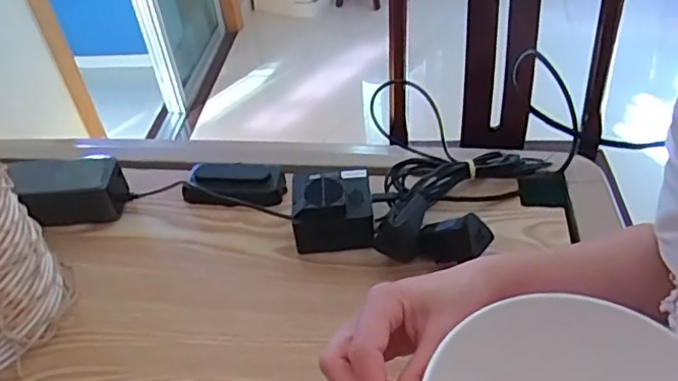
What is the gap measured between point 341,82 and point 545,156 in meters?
1.68

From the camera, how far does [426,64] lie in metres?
2.75

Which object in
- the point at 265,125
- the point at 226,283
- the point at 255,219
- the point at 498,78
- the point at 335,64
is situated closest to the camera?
the point at 226,283

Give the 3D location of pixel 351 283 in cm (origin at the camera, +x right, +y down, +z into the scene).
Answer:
(1.2, 8.6, 54.6)

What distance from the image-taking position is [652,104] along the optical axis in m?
2.06

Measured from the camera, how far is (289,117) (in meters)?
2.16

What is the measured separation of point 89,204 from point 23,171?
70 mm

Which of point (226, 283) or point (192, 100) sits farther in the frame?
point (192, 100)

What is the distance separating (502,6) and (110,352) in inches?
35.57

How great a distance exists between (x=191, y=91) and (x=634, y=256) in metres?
2.02

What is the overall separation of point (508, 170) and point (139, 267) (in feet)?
1.28

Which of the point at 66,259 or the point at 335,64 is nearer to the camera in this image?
the point at 66,259

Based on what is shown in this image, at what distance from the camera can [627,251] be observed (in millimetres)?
436

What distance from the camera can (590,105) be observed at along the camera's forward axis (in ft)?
3.90

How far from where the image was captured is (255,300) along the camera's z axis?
1.766 feet

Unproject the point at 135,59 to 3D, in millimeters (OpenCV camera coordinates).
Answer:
(-824, -530, 2415)

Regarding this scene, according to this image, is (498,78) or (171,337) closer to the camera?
(171,337)

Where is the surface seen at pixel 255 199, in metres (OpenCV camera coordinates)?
(-0.087, 0.009, 0.614)

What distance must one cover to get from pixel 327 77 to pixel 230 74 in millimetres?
371

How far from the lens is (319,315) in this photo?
1.706ft

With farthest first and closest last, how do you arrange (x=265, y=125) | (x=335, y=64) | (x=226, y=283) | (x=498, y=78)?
(x=335, y=64) > (x=265, y=125) > (x=498, y=78) > (x=226, y=283)

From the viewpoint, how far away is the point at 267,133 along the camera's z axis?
2.11m

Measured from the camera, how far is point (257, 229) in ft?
1.97
